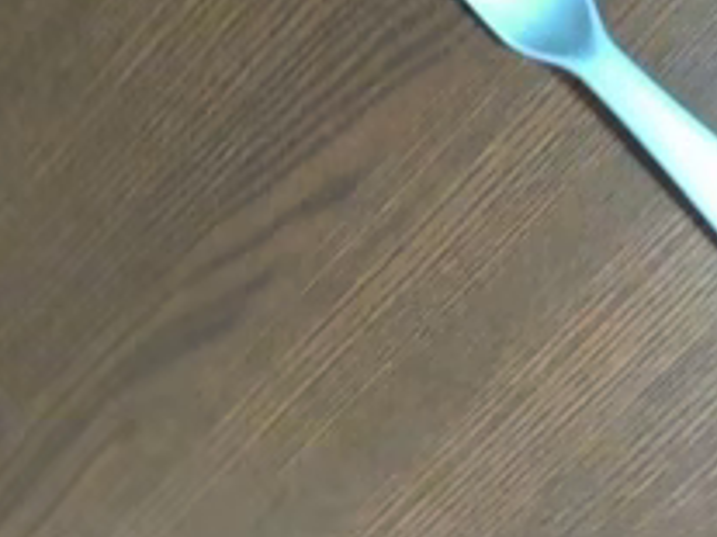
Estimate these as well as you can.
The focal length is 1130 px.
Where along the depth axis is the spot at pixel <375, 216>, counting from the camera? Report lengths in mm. The spot at pixel <375, 216> sits about 309mm away.
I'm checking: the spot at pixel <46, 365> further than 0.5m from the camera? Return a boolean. False
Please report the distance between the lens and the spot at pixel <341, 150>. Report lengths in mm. The spot at pixel <341, 150> sits about 306mm away.
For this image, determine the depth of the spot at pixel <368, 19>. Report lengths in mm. Close to 296mm.
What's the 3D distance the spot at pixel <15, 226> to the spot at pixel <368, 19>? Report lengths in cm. Around 11.6cm.
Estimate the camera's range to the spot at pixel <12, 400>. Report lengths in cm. 33.1cm, roughly.
